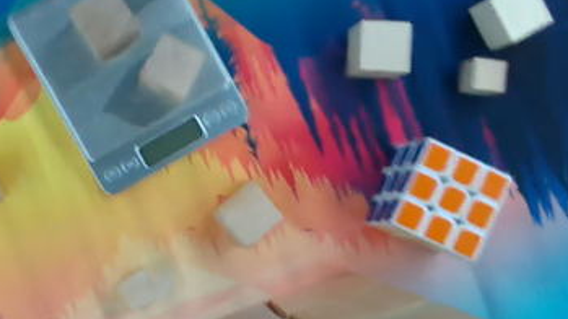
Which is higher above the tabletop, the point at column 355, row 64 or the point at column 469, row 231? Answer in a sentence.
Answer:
The point at column 469, row 231 is higher.
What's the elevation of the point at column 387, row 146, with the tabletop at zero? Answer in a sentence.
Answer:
It's 0.0 in up.
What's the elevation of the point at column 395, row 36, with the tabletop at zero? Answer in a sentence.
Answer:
It's 1.2 in up.
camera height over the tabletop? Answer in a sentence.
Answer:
It's 18.7 in up.
